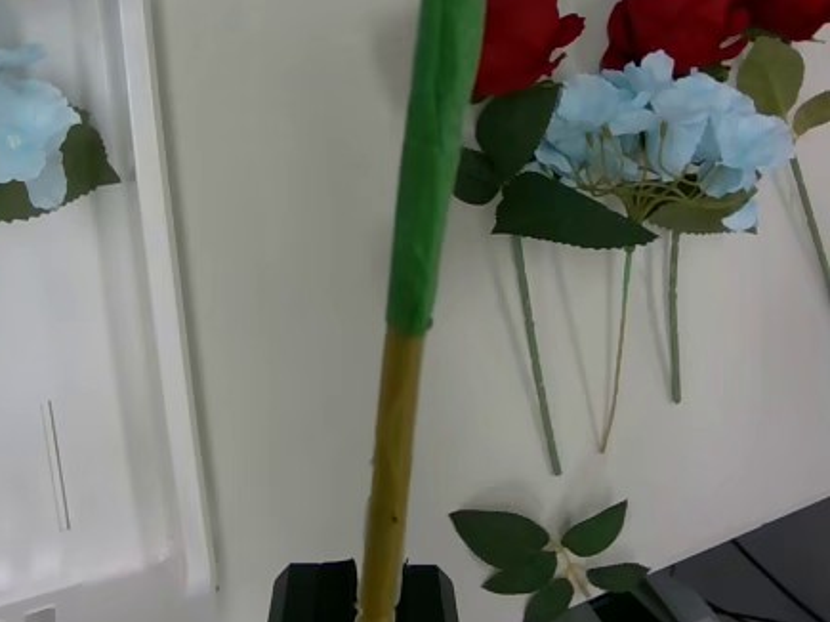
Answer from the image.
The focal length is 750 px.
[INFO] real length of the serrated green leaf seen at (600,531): 4.6 cm
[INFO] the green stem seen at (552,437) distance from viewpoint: 52.7 cm
